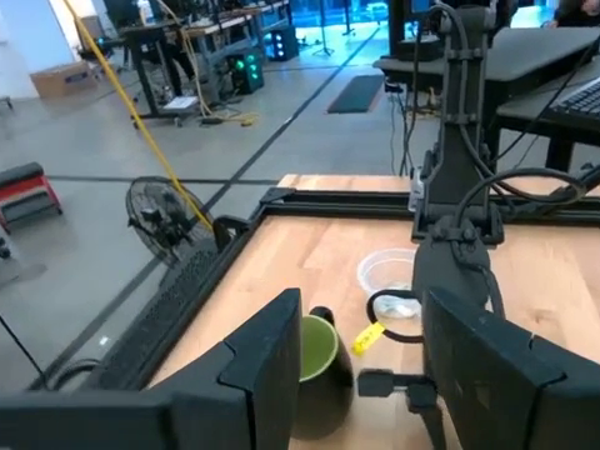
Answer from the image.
Question: Okay, the point at x=593, y=333 versus the point at x=40, y=94: which one's closer to the camera? Use a full sentence.
Answer: Of the two, the point at x=593, y=333 and the point at x=40, y=94, the one nearest the camera is the point at x=593, y=333.

Question: what depth is the point at x=470, y=259 at
Give it in centimeters. Use a full sentence.
Answer: The photo places the point at x=470, y=259 at a depth of 30 cm.

Question: So how far away from us is the mug at x=313, y=356 in this picture in centimeters? Use a full sentence.
Answer: The mug at x=313, y=356 lies at roughly 41 cm from the camera.

Question: How far is the point at x=255, y=181 from where the picture was taken in centimeters? Use a full sentence.
Answer: The point at x=255, y=181 is at a depth of 305 cm.

Question: As seen in the photo, which lies farther from the camera: the point at x=114, y=294 or the point at x=46, y=200? Use a full sentence.
Answer: Measured from the camera, the farther of the point at x=114, y=294 and the point at x=46, y=200 is the point at x=46, y=200.

Question: If I'm looking through this camera, how far away is the point at x=199, y=290 in centimeters? Use a full sentence.
Answer: The point at x=199, y=290 sits 62 cm from the camera.

Question: Can you measure the mug at x=313, y=356 to the point at x=255, y=181 in centimeters? Use a full sentence.
Answer: The mug at x=313, y=356 and the point at x=255, y=181 are 270 cm apart.

